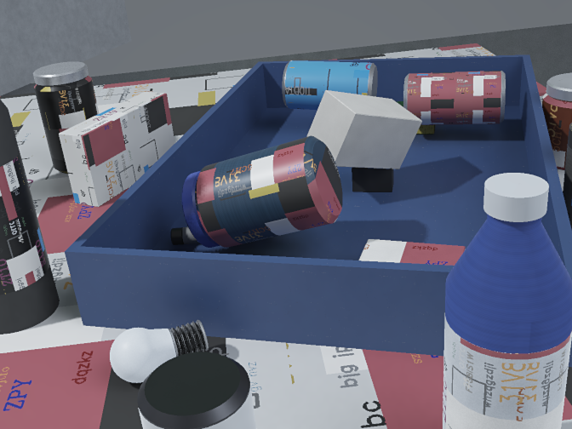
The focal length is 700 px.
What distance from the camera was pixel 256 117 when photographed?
3.498 ft

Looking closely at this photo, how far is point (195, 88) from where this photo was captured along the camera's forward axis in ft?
4.172

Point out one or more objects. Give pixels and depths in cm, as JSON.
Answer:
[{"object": "box", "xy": [117, 147], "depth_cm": 85.3}, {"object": "bulb", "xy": [153, 349], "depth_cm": 52.3}, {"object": "jar", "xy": [263, 194], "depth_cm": 62.0}]

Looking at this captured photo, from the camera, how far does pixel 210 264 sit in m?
0.552

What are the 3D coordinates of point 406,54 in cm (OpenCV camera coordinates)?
(23.2, -30.9, 135.7)

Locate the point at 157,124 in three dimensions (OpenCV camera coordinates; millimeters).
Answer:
(-169, -118, 918)

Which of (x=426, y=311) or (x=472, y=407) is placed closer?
(x=472, y=407)

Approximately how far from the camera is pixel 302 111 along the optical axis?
1.086 meters

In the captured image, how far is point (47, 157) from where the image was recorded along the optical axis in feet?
3.318

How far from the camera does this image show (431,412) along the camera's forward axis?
1.593ft

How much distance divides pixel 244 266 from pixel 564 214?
260mm

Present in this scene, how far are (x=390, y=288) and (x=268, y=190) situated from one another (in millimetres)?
153

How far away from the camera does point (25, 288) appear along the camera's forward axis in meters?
0.605

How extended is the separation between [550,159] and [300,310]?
0.293 meters

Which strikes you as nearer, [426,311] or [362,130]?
[426,311]

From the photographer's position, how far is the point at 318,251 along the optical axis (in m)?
0.692

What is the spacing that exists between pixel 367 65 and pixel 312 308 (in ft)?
1.578

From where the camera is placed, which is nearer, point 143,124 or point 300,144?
point 300,144
